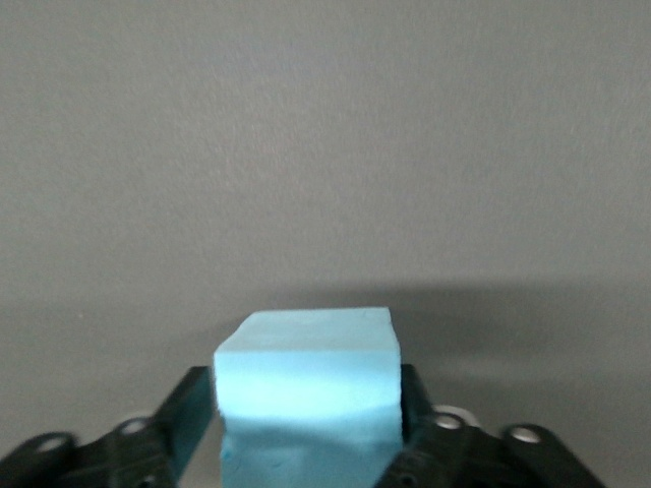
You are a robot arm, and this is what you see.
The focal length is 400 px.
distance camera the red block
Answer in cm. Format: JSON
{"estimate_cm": null}
Is there a blue block in this image? Format: JSON
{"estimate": true}
The surface at column 593, row 15: less than 24 cm from camera? Format: JSON
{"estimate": true}
camera to the surface at column 387, row 386 distance pls
Answer in cm. Format: JSON
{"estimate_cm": 12.1}
